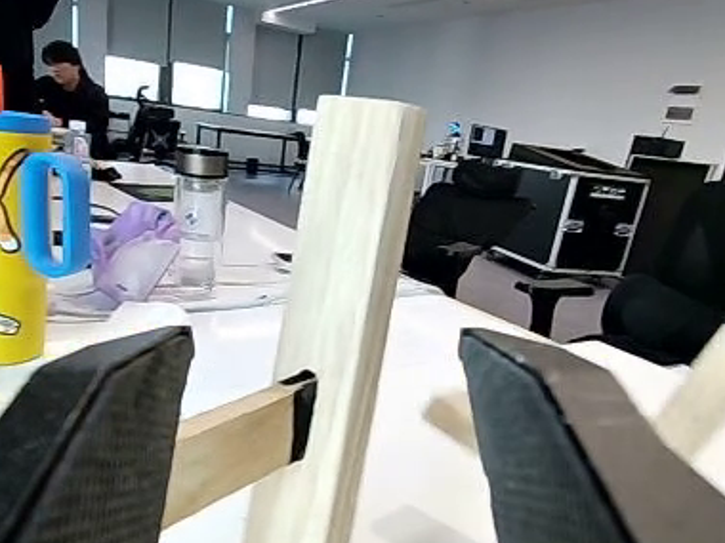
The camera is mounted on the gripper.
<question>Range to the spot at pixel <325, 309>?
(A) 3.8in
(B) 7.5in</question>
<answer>(B) 7.5in</answer>
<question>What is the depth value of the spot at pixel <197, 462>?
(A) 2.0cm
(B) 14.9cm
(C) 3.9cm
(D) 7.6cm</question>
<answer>(B) 14.9cm</answer>
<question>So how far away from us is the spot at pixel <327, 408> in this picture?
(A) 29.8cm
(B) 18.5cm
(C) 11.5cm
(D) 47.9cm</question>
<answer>(B) 18.5cm</answer>
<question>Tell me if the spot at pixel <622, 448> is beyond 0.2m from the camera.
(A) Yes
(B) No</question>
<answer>(B) No</answer>
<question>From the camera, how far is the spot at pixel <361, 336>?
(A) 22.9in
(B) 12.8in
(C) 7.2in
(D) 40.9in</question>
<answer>(C) 7.2in</answer>
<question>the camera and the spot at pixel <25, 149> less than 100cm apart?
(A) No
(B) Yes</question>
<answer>(B) Yes</answer>
